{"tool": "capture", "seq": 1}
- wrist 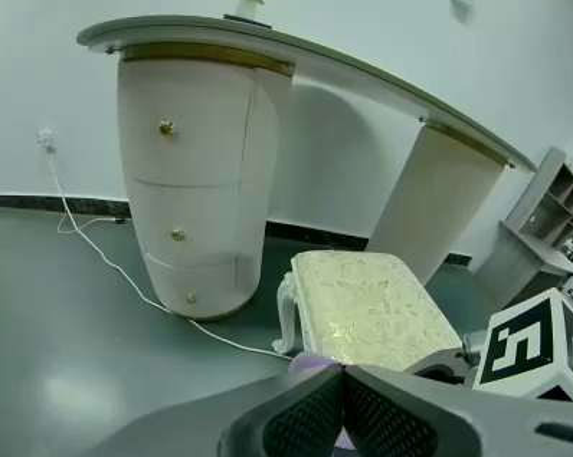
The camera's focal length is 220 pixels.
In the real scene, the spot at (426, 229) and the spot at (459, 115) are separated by 34 centimetres, point to point.
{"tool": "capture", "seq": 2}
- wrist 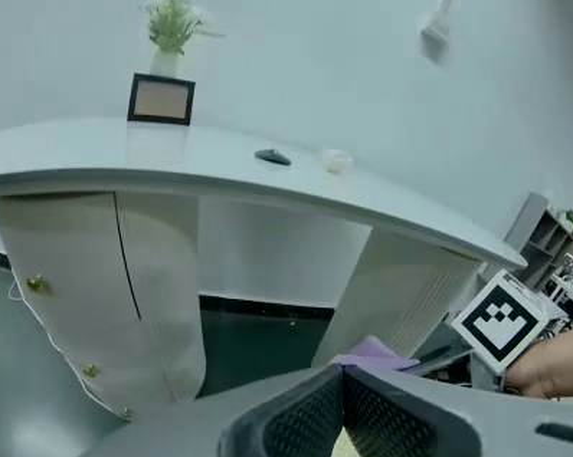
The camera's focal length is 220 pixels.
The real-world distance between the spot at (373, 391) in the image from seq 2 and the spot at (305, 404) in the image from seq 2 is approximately 3 centimetres.
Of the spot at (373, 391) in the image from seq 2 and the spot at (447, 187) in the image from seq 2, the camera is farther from the spot at (447, 187) in the image from seq 2.
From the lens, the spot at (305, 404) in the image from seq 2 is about 7 centimetres away.
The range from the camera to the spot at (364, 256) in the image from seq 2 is 51 centimetres.
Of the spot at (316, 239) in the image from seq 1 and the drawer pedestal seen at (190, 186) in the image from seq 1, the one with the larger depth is the spot at (316, 239) in the image from seq 1.
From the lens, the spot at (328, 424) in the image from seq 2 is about 8 centimetres away.
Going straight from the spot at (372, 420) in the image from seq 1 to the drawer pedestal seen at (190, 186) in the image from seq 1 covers 46 centimetres.
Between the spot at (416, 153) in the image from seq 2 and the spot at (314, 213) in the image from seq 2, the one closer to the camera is the spot at (314, 213) in the image from seq 2.
